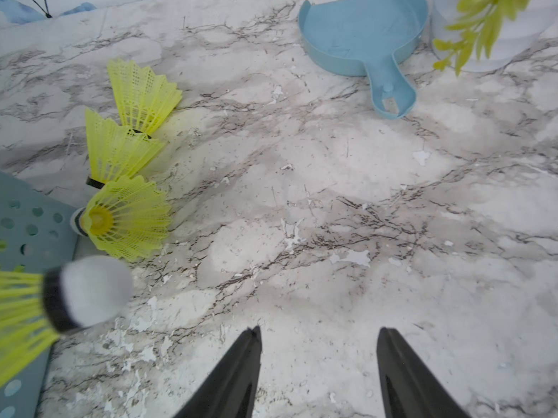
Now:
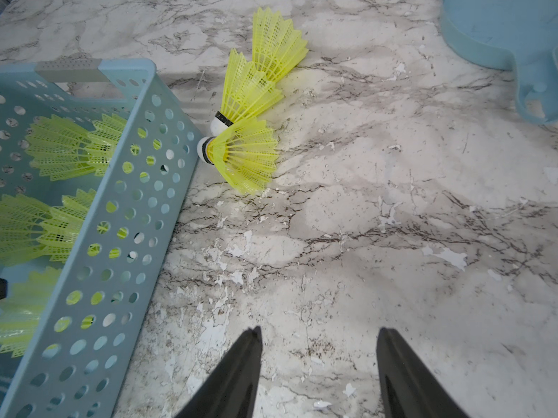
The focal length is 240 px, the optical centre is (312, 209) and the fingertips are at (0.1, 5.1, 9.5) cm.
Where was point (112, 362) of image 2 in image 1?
out of view
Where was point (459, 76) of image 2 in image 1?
[330, 89]
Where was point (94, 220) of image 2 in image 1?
out of view
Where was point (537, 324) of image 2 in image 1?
[436, 294]
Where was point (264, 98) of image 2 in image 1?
[139, 151]
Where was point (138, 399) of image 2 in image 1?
out of view
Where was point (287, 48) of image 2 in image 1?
[154, 94]
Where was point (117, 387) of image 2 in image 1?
out of view
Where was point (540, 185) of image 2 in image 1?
[413, 169]
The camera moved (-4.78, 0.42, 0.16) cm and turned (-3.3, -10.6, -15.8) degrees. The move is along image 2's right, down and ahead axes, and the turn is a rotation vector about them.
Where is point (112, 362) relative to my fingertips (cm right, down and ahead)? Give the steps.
In image 1: out of view, so can't triangulate
Estimated depth: about 18.5 cm
Right of the camera: about -15.5 cm
Down from the camera: about 11.1 cm
Offset = (right, down, depth) - fingertips = (-15.5, 11.1, 18.5) - (0.1, 5.1, 9.5) = (-15.6, 6.0, 9.0) cm
Between the fingers? no
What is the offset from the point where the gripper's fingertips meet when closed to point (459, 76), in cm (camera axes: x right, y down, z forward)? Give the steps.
In image 1: (330, 89)
Lens distortion: small, but non-square pixels can throw off triangulation
Estimated depth: about 23.9 cm
Right of the camera: about 14.7 cm
Down from the camera: about -12.4 cm
Offset = (right, down, depth) - fingertips = (14.7, -12.4, 23.9) - (0.1, 5.1, 9.5) = (14.6, -17.5, 14.4) cm
Between the fingers? no
